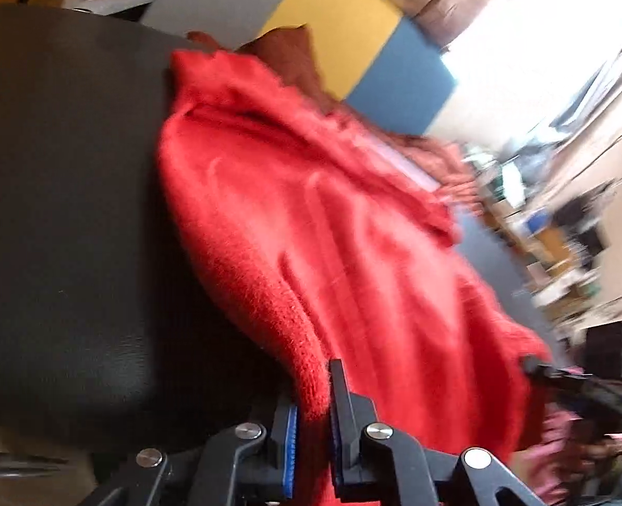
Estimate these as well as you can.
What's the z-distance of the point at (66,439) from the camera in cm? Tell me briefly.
The point at (66,439) sits about 8.7 centimetres away.
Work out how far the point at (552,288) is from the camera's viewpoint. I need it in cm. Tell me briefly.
Close to 200.5 centimetres.
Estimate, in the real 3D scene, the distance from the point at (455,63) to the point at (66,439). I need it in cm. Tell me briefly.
That's roughly 147.5 centimetres.
